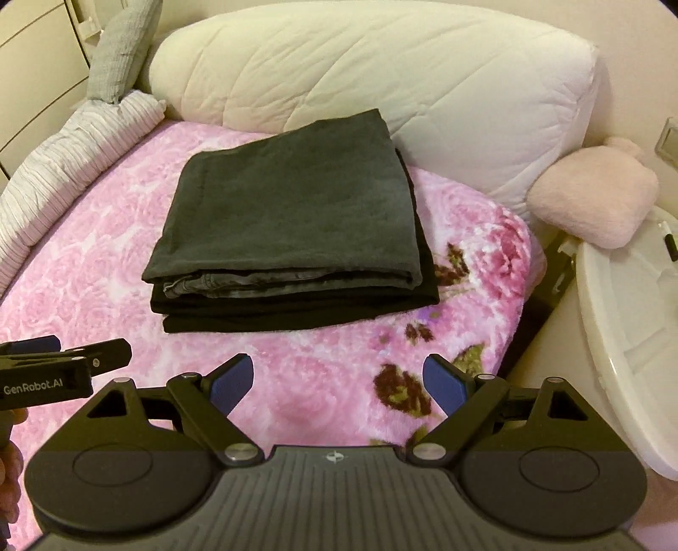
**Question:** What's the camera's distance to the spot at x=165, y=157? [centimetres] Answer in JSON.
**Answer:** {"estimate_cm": 64.0}

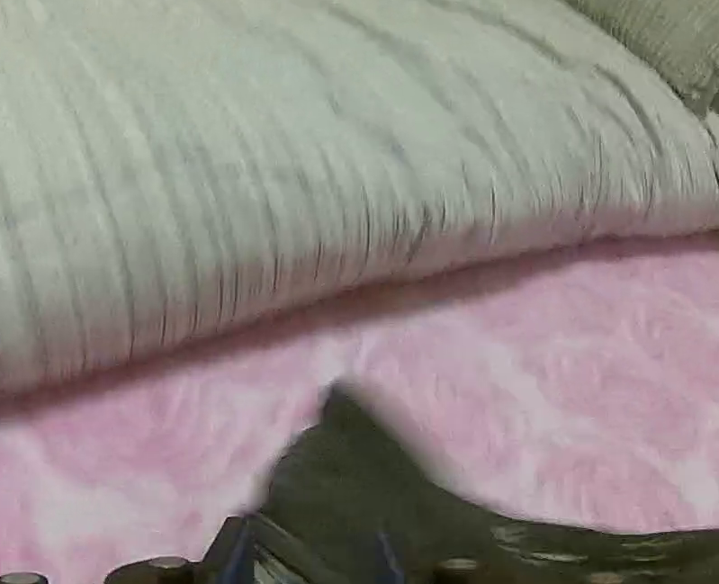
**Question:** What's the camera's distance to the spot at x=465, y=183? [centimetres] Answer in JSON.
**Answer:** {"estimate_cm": 39.5}

